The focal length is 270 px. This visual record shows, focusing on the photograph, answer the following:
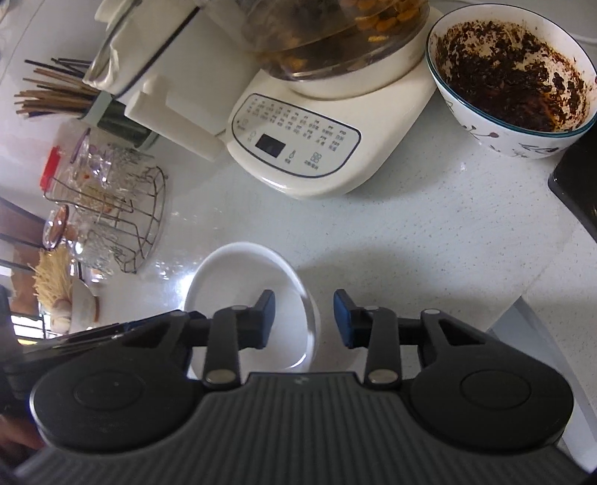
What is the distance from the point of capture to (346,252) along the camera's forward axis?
0.640 ft

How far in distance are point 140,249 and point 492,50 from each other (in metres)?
0.438

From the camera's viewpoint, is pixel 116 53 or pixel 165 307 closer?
pixel 116 53

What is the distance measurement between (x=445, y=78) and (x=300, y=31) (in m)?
0.092

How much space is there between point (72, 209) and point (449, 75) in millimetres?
374

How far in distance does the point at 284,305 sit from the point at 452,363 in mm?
131

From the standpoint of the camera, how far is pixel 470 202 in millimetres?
158

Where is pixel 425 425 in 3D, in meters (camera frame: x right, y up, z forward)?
(0.024, -0.038, 0.039)

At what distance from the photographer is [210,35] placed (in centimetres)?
19.4

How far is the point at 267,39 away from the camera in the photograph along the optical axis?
0.139m

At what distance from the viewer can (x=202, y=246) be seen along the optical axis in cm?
27.3

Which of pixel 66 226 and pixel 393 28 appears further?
pixel 66 226

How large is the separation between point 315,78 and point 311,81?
0.034 feet

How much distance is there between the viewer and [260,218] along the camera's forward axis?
24.3 cm

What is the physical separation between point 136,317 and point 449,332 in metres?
0.373

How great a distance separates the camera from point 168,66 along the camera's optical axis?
0.191 metres

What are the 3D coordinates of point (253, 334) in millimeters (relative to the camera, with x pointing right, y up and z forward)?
(-18, -41, 100)

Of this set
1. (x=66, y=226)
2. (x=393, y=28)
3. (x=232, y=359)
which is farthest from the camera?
(x=66, y=226)

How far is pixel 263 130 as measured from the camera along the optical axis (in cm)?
21.7

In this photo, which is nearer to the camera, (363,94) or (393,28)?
(393,28)

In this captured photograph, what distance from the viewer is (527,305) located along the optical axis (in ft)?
0.403

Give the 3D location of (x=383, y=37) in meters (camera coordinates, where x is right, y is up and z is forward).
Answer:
(0.049, 0.115, 0.131)

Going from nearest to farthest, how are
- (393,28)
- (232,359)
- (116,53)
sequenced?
(232,359)
(393,28)
(116,53)
